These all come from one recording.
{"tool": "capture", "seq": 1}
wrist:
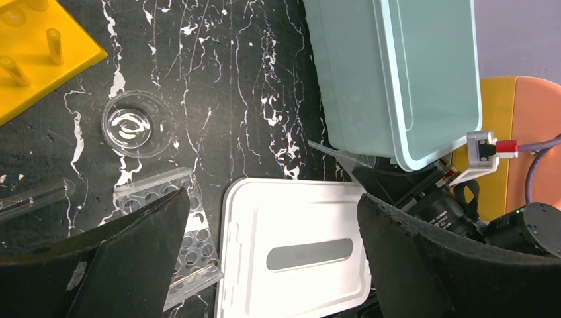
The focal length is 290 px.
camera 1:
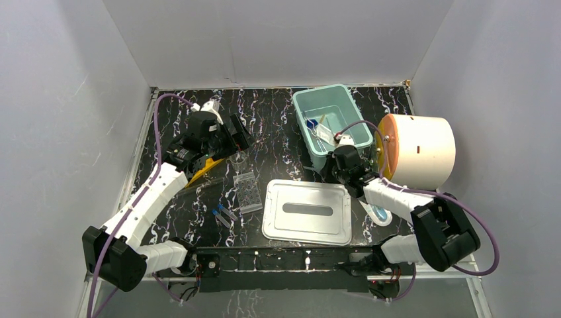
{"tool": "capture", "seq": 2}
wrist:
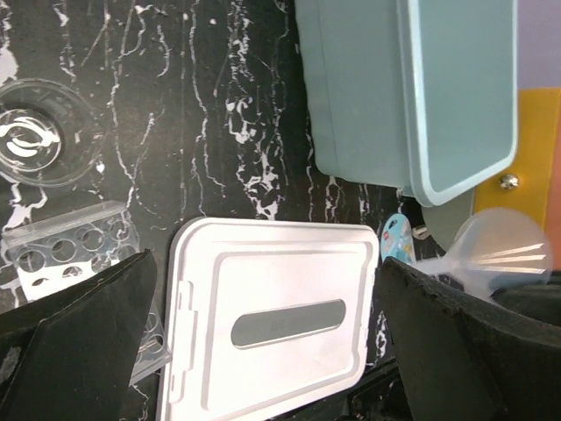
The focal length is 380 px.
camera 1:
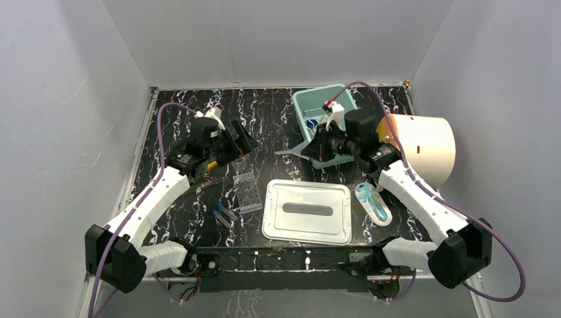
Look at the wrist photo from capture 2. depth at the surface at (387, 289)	13.6 cm.
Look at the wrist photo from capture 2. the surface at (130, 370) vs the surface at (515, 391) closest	The surface at (515, 391).
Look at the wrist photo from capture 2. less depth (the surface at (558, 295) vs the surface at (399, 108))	The surface at (558, 295).
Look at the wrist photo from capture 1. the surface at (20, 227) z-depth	25.2 cm.
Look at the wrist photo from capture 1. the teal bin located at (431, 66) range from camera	45.9 cm.
